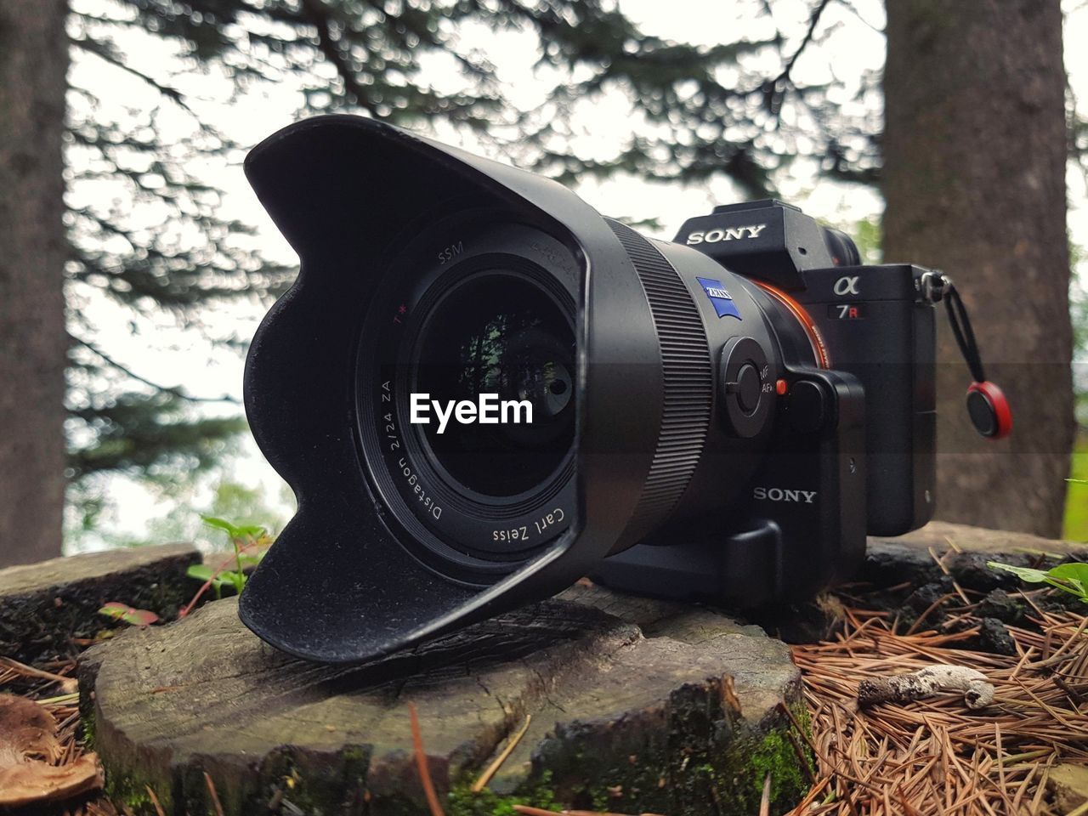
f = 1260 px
Please tell me whether point (760, 214) or the focus ring at (675, 376) is farther from the camera.
point (760, 214)
Which sits closer to the camera, the lens hood at (318, 359) or point (898, 499), in this frame?
lens hood at (318, 359)
Distance of the lens hood at (318, 359) relative to the focus ring at (675, 376), in millimetres?
83
Estimate, in the real 3D scene, the distance from point (382, 351) to point (760, 214). Give it in millimetres.
112
